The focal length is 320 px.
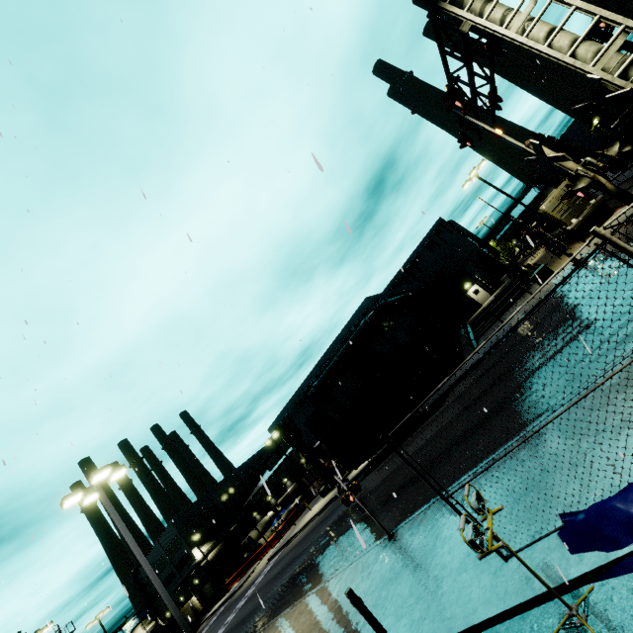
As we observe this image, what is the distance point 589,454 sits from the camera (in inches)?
248

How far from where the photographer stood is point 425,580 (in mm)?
7715

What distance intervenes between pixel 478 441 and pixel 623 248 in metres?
10.0

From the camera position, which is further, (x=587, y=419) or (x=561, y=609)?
(x=587, y=419)

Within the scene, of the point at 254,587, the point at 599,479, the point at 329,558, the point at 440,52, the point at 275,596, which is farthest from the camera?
the point at 254,587

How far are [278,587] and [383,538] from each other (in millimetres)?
16431

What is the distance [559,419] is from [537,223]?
32838mm

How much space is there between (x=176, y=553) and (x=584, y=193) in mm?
74574

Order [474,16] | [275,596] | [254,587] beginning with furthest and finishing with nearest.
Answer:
[254,587], [275,596], [474,16]

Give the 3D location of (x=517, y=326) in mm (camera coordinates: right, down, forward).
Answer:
(14050, 725, 22094)

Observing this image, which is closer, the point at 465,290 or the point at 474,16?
the point at 474,16

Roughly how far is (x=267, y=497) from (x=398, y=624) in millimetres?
56886

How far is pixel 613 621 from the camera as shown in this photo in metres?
3.96

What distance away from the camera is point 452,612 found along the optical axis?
242 inches

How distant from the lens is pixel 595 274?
16.4 meters

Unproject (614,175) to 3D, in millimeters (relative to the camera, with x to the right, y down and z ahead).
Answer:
(40602, -19190, 43094)

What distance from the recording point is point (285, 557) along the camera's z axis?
30781 millimetres

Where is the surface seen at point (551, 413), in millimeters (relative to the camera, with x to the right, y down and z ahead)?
(6477, 2686, 8727)

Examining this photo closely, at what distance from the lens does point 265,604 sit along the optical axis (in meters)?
22.0

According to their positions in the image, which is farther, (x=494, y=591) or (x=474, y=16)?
(x=474, y=16)

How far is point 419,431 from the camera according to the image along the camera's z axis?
75.8 feet

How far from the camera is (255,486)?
69750mm

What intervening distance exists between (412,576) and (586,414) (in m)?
5.97
